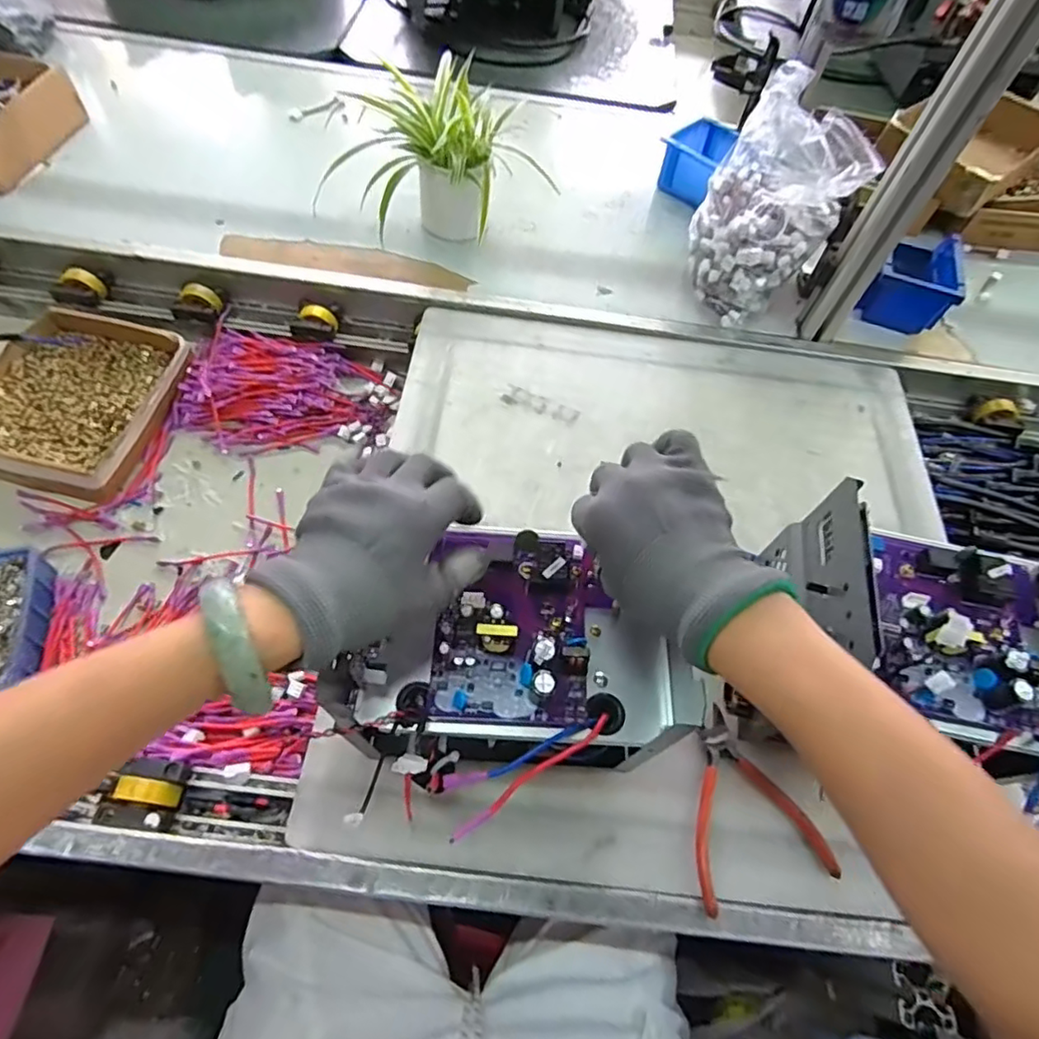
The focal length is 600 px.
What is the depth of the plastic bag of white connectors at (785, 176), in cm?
71.8
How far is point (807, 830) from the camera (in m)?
0.476
